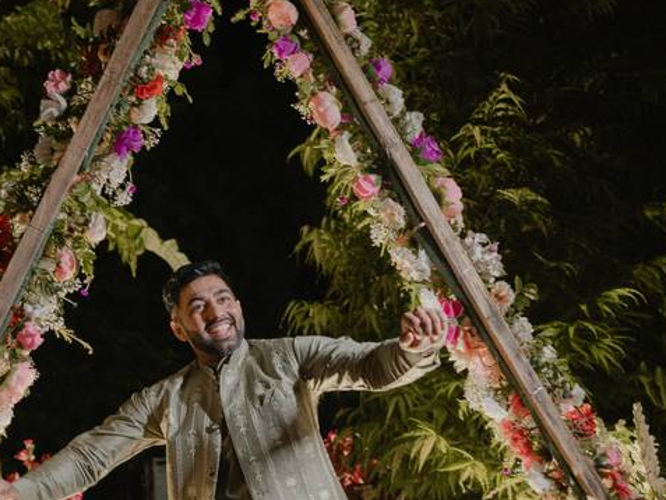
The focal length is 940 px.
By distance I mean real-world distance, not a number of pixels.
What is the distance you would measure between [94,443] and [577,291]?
360 cm

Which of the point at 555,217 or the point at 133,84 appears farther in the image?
the point at 555,217

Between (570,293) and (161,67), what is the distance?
342 centimetres

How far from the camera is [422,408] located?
5.85 m

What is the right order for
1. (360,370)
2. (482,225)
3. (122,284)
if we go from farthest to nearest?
(122,284) > (482,225) > (360,370)

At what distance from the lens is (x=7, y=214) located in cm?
328

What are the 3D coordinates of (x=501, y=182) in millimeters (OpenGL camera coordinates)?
(1042, 417, -6069)

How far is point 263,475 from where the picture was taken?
132 inches

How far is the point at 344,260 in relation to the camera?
6.45 meters

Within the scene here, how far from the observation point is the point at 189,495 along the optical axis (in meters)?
3.45

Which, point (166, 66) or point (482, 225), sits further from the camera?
point (482, 225)

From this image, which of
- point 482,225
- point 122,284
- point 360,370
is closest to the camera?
point 360,370

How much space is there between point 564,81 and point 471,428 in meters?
2.32

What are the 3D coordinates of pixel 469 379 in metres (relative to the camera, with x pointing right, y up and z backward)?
(0.54, -0.52, -3.81)

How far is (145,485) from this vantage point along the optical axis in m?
10.6

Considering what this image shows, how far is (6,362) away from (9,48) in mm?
3756

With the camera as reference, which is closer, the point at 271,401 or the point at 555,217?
the point at 271,401

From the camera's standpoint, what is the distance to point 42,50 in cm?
666

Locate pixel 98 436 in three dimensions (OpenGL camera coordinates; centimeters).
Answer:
(-91, -73, -357)

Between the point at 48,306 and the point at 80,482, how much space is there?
2.21 ft

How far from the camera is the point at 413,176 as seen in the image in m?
3.52

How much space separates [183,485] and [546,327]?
2.78m

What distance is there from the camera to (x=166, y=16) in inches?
141
